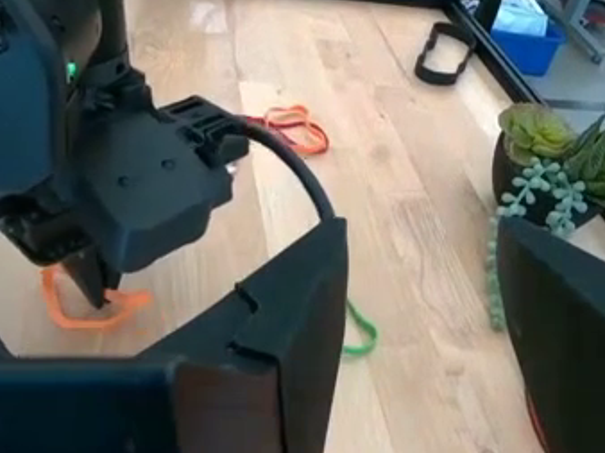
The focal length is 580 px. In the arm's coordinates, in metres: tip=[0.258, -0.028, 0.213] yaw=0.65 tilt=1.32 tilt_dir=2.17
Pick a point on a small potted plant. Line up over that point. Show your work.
Small potted plant: pixel (566, 174)
Going straight down, the gripper lands: below the image
Gap right in the image ≈ 0.172 m
Gap up in the image ≈ 0.254 m
Image right, in the arm's axes = (cos(yaw), sin(yaw)) = (cos(0.65), sin(0.65)) = (0.796, 0.605)
Image up, in the arm's axes = (-sin(yaw), cos(yaw)) = (-0.605, 0.796)
Move = gap right × image right + gap up × image up = 0.172 × (0.796, 0.605) + 0.254 × (-0.605, 0.796) = (-0.017, 0.306) m
New position = tip + move = (0.258, -0.028) + (-0.017, 0.306) = (0.241, 0.278) m
Distance to move = √((-0.017)² + 0.306²) = 0.306 m
Lined up before moving (within 0.02 m)? 0.306 ≥ 0.02, so no
